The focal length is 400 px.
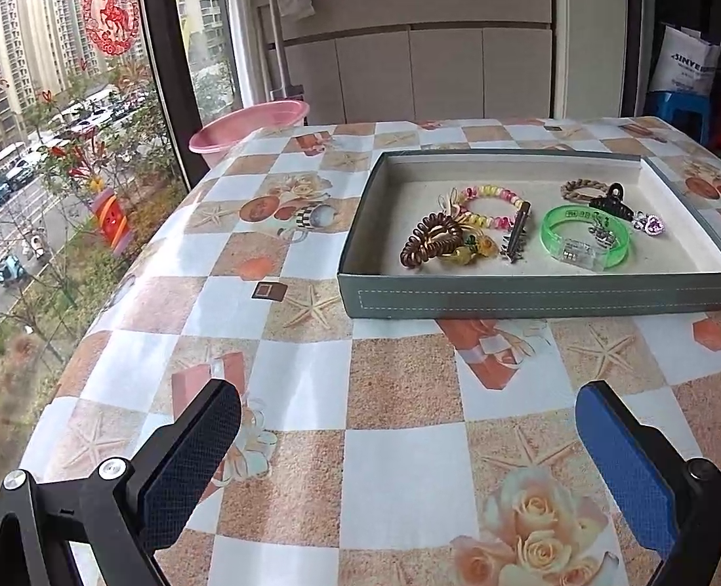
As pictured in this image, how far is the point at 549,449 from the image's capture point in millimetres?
177

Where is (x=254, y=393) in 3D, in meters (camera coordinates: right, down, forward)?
(-0.064, 0.060, 0.233)

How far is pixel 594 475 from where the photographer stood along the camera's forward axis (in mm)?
160

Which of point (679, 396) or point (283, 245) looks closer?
point (679, 396)

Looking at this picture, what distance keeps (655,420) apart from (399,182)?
0.331 meters

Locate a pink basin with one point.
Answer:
(247, 129)

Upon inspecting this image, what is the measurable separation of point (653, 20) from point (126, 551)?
1.817 m

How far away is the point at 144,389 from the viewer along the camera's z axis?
236mm

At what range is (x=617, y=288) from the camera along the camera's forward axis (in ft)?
0.711

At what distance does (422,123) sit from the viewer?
1.882ft

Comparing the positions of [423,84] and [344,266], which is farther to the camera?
[423,84]

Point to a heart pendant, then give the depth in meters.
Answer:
(653, 223), 0.278 meters

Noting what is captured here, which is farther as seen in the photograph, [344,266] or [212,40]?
[212,40]

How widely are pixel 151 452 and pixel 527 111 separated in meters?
1.753

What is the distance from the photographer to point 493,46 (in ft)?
4.244

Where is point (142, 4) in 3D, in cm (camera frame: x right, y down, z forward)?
(-70.4, -84.7, 86.7)

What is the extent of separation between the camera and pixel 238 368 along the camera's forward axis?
0.813 ft

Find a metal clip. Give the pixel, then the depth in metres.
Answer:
(518, 230), 0.299 metres

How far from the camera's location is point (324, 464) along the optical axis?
0.194 metres

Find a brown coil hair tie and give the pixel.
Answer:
[428,241]

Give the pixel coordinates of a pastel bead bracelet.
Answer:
(492, 205)

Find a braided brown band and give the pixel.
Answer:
(577,189)

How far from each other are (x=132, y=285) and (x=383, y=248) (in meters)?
0.226
